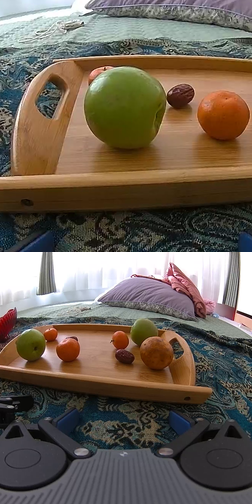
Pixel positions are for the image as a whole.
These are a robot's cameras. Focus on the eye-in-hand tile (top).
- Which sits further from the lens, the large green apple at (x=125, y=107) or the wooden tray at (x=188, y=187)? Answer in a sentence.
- Comparing how far the wooden tray at (x=188, y=187) and the large green apple at (x=125, y=107) are from the camera, the farther is the large green apple.
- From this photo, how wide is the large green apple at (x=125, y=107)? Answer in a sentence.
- To grasp the large green apple at (x=125, y=107), the gripper must open about 5.6 centimetres.
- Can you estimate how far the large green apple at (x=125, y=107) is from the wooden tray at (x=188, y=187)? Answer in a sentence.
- A straight line from the wooden tray at (x=188, y=187) to the large green apple at (x=125, y=107) would be 6.6 centimetres long.
